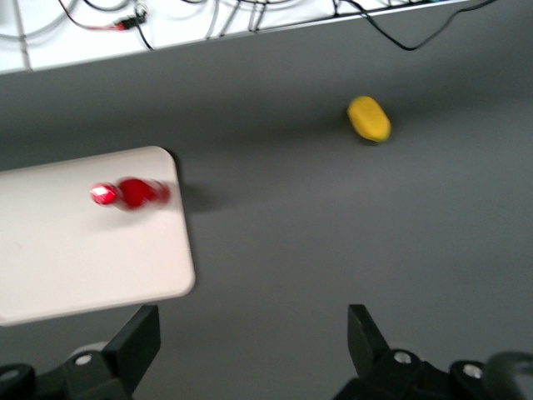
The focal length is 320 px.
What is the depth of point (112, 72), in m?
0.58
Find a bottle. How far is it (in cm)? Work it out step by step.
Location: (132, 193)
Edges: (129, 177), (129, 210)
Apparent size = 210 - 177 = 33 px
Physical size ~ 4.5 cm
Distance from the camera = focal length * physical size / apparent size = 320 * 4.5 / 33 = 43.6 cm
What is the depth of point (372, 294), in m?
0.58
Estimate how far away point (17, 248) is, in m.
0.57
